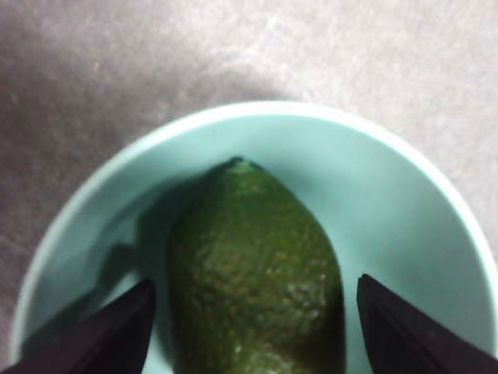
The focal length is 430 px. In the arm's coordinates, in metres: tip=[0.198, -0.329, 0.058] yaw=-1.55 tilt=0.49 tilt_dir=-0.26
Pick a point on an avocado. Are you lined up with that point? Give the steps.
Avocado: pixel (256, 285)
Where the gripper would land: (261, 289)
Error right in the picture ≈ -0.004 m
Error up in the picture ≈ 0.004 m
Picture right, in the arm's axes = (cos(yaw), sin(yaw)) = (cos(-1.55), sin(-1.55)) = (0.021, -1.000)
Picture up, in the arm's axes = (-sin(yaw), cos(yaw)) = (1.000, 0.021)
Move = error right × picture right + error up × picture up = -0.004 × (0.021, -1.000) + 0.004 × (1.000, 0.021) = (0.004, 0.004) m
Goal = tip + move = (0.198, -0.329) + (0.004, 0.004) = (0.202, -0.325) m
Length of the move = √(0.004² + 0.004²) = 0.006 m
Lined up (within 0.02 m)? 0.006 < 0.02, so yes
